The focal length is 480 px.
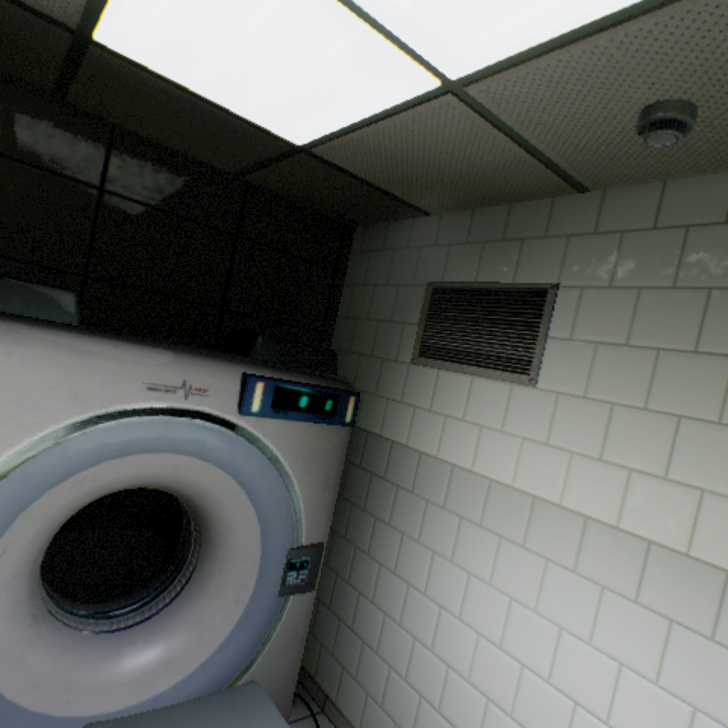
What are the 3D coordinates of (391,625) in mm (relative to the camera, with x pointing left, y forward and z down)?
(-156, 2824, 1547)

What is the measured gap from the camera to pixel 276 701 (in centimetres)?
272

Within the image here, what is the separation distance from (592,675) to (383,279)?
8.09ft

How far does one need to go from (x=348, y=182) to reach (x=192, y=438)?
167cm

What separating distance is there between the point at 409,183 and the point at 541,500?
175cm

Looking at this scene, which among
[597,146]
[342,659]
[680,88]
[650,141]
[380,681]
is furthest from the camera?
[342,659]

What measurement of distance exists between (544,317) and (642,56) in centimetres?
119

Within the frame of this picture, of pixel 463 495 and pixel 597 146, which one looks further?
pixel 463 495

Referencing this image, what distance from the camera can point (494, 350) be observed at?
2.59 metres

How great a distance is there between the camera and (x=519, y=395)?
8.03 feet

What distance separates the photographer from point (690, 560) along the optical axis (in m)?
1.81

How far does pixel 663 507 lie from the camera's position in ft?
6.23

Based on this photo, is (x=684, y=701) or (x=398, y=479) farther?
(x=398, y=479)

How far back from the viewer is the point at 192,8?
1.56m

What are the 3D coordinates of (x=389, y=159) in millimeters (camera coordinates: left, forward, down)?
(-121, 2400, -995)

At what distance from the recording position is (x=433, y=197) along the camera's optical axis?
110 inches

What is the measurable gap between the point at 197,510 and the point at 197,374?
78 centimetres

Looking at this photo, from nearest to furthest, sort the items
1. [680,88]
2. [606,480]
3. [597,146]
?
1. [680,88]
2. [597,146]
3. [606,480]

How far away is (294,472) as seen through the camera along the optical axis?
8.35 ft

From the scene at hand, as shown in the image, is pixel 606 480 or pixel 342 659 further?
pixel 342 659

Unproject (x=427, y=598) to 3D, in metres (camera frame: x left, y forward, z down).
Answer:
(-0.35, 2.66, 1.30)

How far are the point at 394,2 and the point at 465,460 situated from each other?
2.03m

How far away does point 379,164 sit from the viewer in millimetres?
2478
